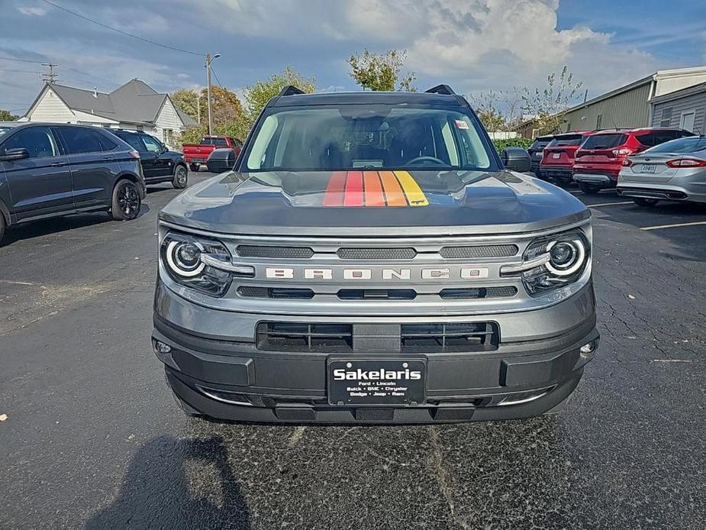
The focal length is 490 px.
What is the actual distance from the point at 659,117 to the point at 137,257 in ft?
74.0

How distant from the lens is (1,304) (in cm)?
446

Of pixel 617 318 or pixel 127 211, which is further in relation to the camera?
pixel 127 211

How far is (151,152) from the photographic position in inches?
515

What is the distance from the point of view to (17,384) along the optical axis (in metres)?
2.97

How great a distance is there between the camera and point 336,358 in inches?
67.3

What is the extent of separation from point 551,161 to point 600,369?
12550 millimetres

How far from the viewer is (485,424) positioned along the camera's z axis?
8.29 feet

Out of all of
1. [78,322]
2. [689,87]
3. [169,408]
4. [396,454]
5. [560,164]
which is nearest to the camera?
[396,454]

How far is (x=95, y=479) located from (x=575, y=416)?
2342 mm

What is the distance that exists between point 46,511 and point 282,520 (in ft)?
3.11

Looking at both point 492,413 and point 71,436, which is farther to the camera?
point 71,436

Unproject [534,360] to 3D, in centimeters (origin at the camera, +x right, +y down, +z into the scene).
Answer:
(66, 35, 176)

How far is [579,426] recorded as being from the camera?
8.11ft

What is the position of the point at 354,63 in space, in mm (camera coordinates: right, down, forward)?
(100, -13210, 31812)

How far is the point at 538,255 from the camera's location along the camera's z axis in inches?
71.4

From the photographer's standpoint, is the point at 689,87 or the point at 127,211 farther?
the point at 689,87

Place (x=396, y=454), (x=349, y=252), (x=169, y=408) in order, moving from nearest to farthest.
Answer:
1. (x=349, y=252)
2. (x=396, y=454)
3. (x=169, y=408)

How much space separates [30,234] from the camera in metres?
7.65

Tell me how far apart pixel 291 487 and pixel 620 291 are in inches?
157

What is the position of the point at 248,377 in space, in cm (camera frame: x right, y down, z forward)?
(-38, 41, 177)

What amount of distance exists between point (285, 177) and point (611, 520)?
2.11 metres

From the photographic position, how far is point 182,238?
1.87m
